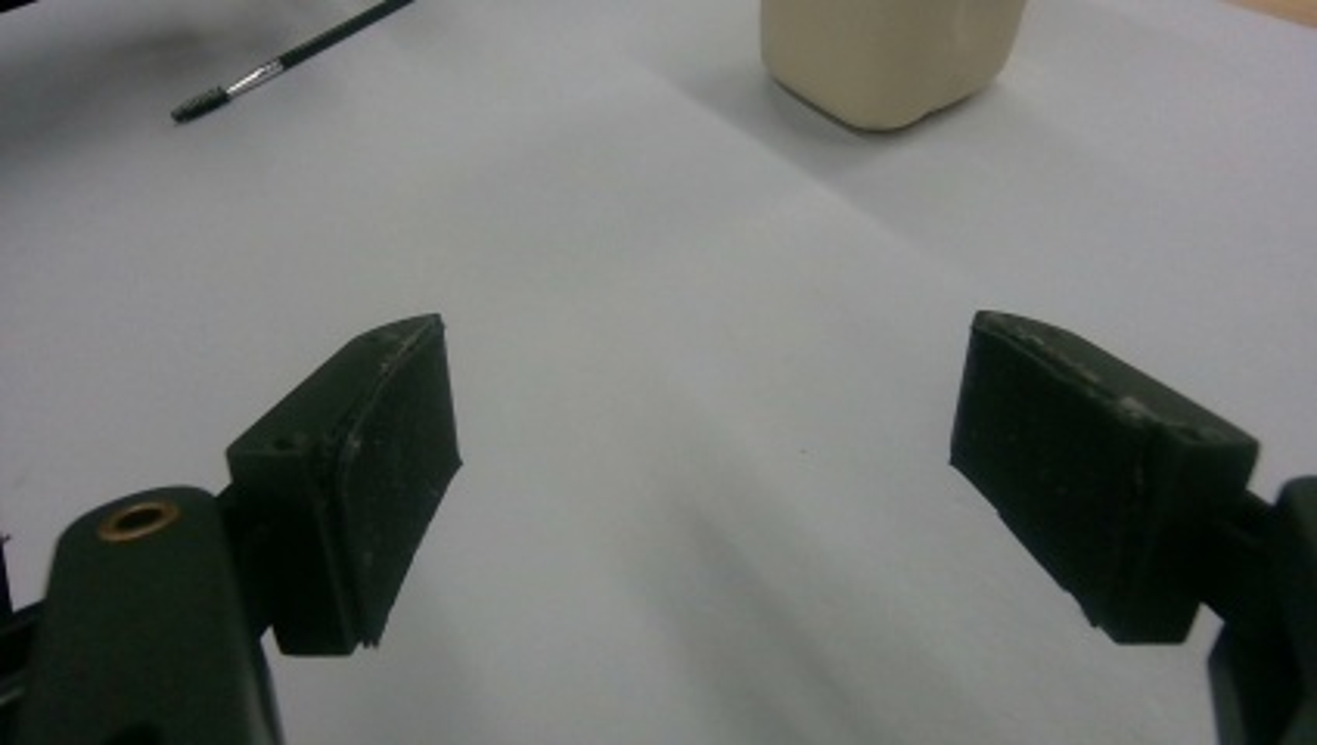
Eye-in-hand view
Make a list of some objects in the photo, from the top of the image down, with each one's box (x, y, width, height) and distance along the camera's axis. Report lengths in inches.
beige plastic container: [761, 0, 264, 130]; 9.5 in
black brush: [171, 0, 239, 124]; 13.0 in

